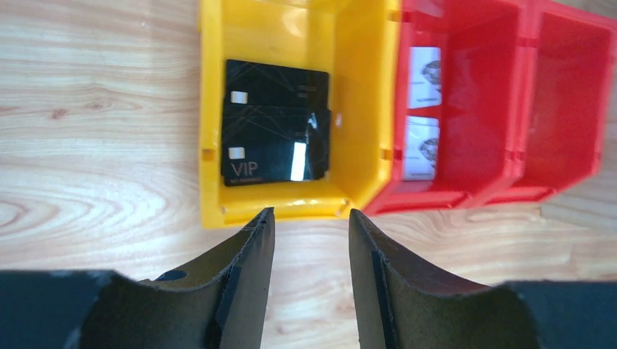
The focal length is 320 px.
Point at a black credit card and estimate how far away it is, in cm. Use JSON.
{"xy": [266, 85], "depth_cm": 24.5}
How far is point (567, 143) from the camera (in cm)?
31.8
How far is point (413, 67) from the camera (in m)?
0.29
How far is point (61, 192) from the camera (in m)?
0.21
